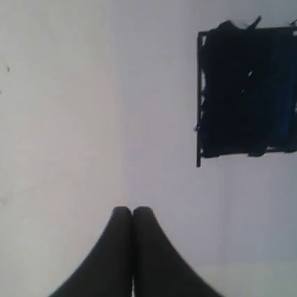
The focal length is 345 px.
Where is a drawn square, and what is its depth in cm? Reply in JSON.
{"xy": [266, 93], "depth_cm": 21.4}
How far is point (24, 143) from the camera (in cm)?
22.1
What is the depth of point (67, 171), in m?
0.229
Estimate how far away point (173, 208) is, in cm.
24.4
